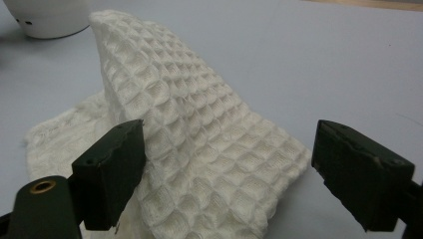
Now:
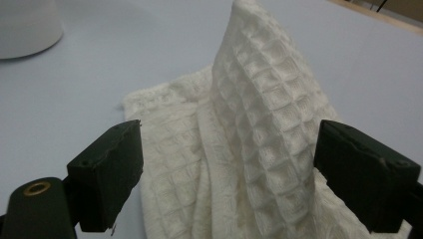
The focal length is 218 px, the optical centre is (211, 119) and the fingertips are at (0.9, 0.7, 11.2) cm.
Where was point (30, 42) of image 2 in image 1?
out of view
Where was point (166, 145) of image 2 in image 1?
[66, 166]
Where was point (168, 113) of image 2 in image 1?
[69, 135]
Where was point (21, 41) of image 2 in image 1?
out of view
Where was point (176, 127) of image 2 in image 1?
[77, 146]
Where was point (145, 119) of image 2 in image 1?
[45, 146]
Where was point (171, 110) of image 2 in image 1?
[72, 131]
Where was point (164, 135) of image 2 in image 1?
[64, 157]
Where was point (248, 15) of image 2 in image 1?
[101, 25]
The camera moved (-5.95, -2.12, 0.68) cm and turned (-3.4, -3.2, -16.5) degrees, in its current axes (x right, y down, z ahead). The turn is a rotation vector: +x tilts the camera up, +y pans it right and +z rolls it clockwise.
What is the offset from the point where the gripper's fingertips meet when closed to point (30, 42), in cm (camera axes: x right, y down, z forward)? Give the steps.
In image 1: out of view, so can't triangulate
Estimated depth ≈ 17.8 cm
Right of the camera ≈ -14.9 cm
Down from the camera ≈ -6.4 cm
From the fingertips = (right, down, depth) − fingertips = (-14.9, -6.4, 17.8) − (0.9, 0.7, 11.2) = (-15.8, -7.1, 6.6) cm
Would closing now pinch that exact spot? no
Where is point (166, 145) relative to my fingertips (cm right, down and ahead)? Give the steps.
In image 1: (66, 166)
Lens distortion: small
With the camera's turn undone = (66, 166) rotated by (3.4, 3.2, 16.5) degrees = (78, 112)
Shift in x = 78 − 166 = -88 px
Pixels from centre = 78 − 211 = -133 px
Depth = (focal length × move right − pixels from centre × move ahead) / shift = (218 × (-5.95) − (-133) × 0.68) / (-88) = (-1297.1 − (-90.44)) / (-88) = -1206.66 / (-88) = 13.7 cm
Right of the camera = (x − centre x) × depth / focal length = (166 − 211) × 13.7 / 218 = -2.8 cm
Down from the camera = (y − centre y) × depth / focal length = (145 − 119) × 13.7 / 218 = 1.6 cm
From the fingertips = (right, down, depth) − fingertips = (-2.8, 1.6, 13.7) − (0.9, 0.7, 11.2) = (-3.7, 0.9, 2.5) cm
Would closing now pinch that exact spot? no
